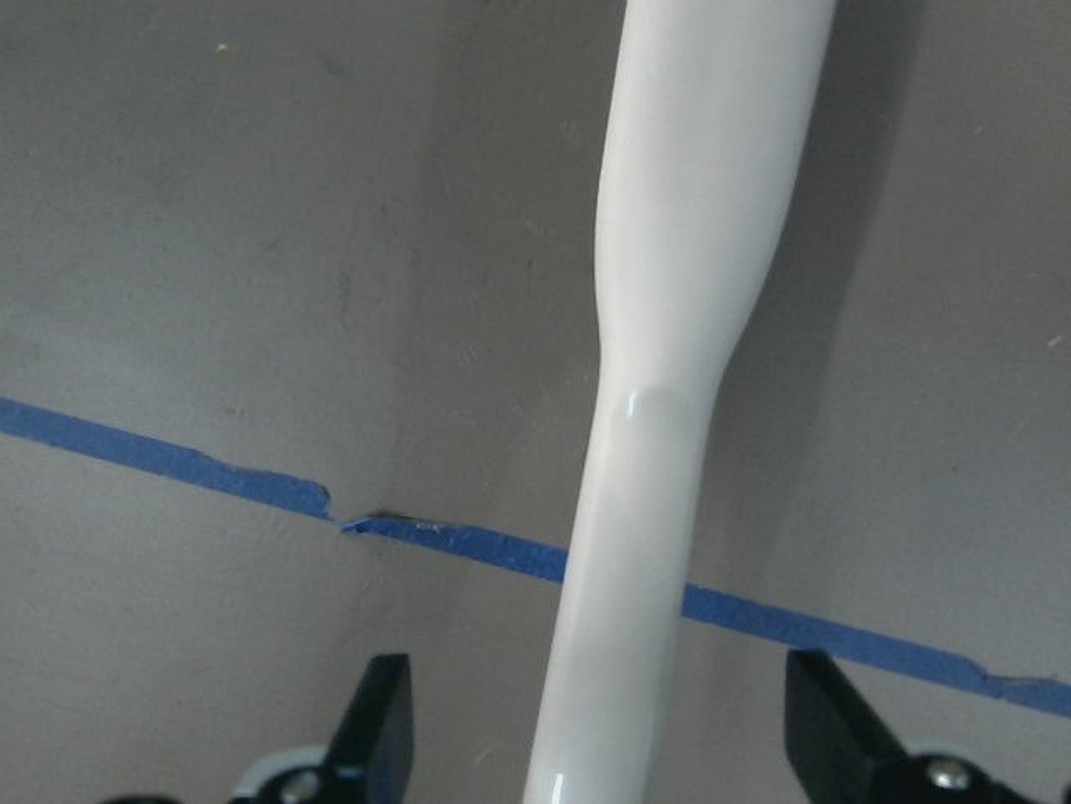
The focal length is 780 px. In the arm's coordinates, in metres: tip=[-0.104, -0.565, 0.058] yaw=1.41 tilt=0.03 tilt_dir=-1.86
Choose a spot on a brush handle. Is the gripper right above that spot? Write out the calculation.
Brush handle: at (715, 82)
Going straight down, the gripper lands at: (596, 684)
Offset right in the image ≈ 0.024 m
Offset up in the image ≈ 0.118 m
Image right, in the arm's axes = (cos(yaw), sin(yaw)) = (cos(1.41), sin(1.41)) = (0.160, 0.987)
Image up, in the arm's axes = (-sin(yaw), cos(yaw)) = (-0.987, 0.160)
Move = offset right × image right + offset up × image up = 0.024 × (0.160, 0.987) + 0.118 × (-0.987, 0.160) = (-0.113, 0.043) m
New position = tip + move = (-0.104, -0.565) + (-0.113, 0.043) = (-0.217, -0.522) m
Length of the move = √((-0.113)² + 0.043²) = 0.121 m
Lined up (within 0.02 m)? 0.121 ≥ 0.02, so no
